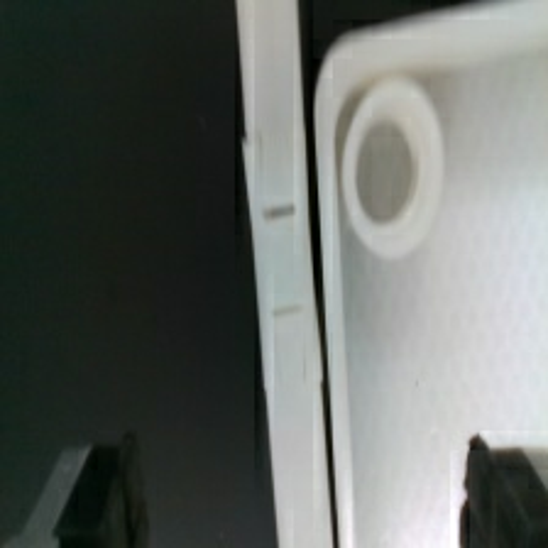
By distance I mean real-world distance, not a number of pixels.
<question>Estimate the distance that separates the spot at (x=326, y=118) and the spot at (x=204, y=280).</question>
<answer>0.070m.</answer>
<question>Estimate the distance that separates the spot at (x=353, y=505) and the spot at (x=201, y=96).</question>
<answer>0.121m.</answer>
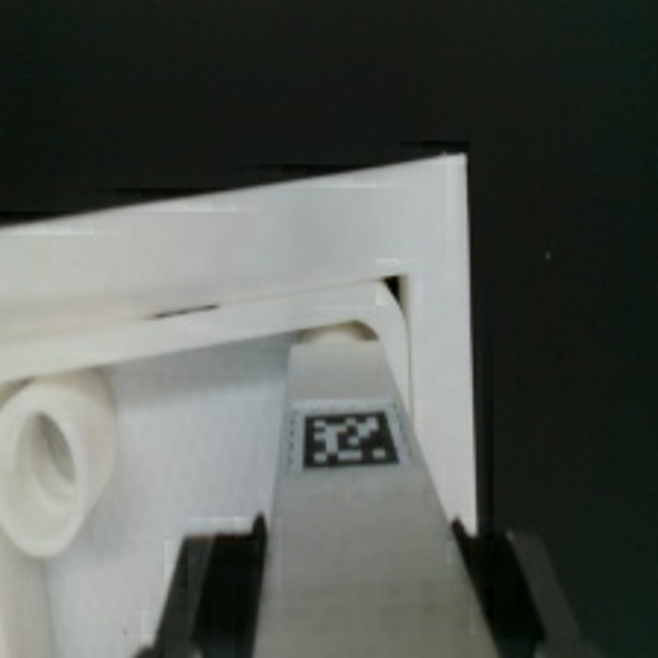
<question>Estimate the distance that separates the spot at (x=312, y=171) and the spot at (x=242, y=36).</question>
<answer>0.039m.</answer>
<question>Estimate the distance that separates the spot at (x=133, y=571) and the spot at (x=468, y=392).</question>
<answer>0.140m.</answer>
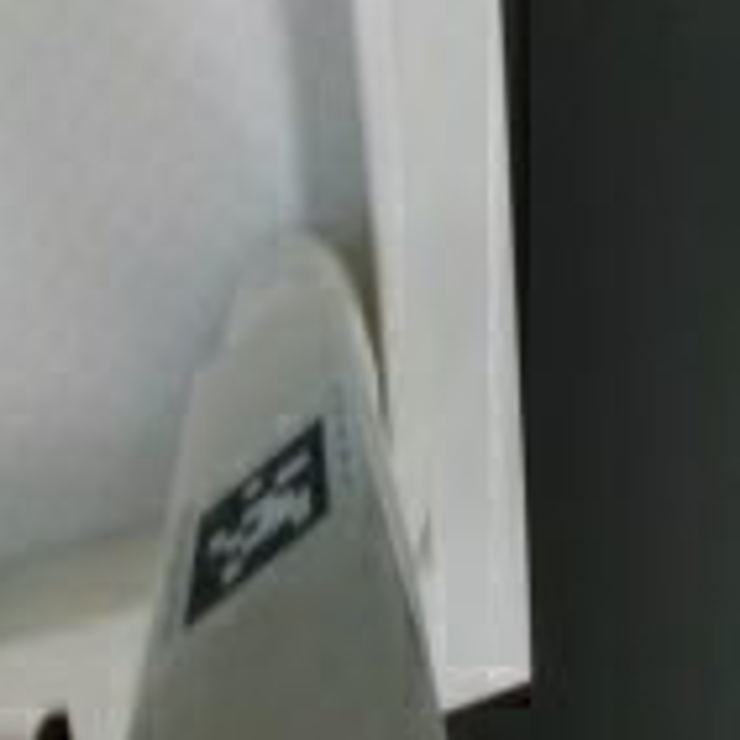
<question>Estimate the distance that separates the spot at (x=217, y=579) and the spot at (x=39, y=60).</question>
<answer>0.103m.</answer>
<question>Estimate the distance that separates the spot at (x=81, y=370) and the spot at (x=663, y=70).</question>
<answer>0.141m.</answer>
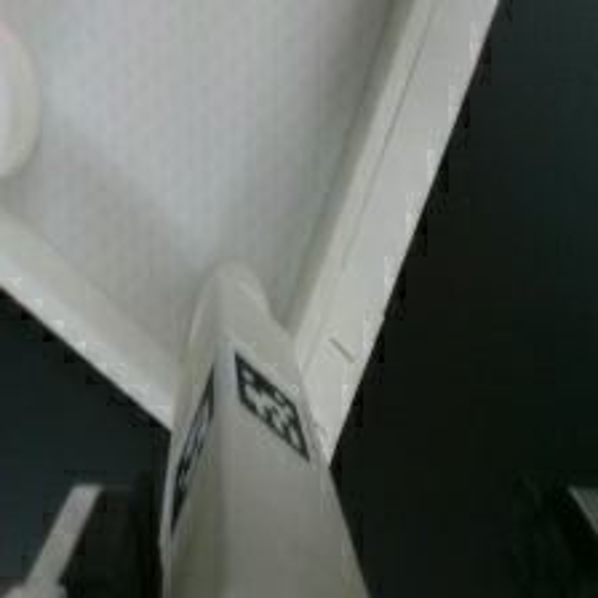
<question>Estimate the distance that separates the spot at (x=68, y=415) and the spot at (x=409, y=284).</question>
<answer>0.156m.</answer>
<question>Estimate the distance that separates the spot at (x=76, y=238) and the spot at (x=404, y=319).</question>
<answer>0.144m.</answer>
